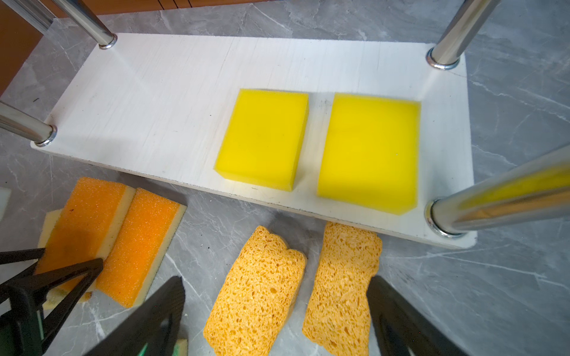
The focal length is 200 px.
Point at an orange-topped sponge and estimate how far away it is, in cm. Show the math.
Position in the image: (153, 218)
Opposite edges: (116, 239), (161, 259)
Apparent span = √((161 - 116)² + (259 - 239)²) = 49 px
Actual span ≈ 6.0 cm
Depth = focal length × actual span / apparent span = 200 × 6.0 / 49 = 24.5 cm
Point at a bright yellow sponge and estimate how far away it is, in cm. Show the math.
Position in the image: (369, 167)
Opposite edges: (365, 206), (378, 97)
Apparent span = √((378 - 365)² + (206 - 97)²) = 110 px
Actual span ≈ 8.7 cm
Depth = focal length × actual span / apparent span = 200 × 8.7 / 110 = 15.8 cm
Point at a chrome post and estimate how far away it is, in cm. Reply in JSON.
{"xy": [442, 57], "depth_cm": 20.0}
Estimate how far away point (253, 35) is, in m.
0.364
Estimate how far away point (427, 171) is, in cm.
17.3
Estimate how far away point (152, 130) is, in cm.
23.7
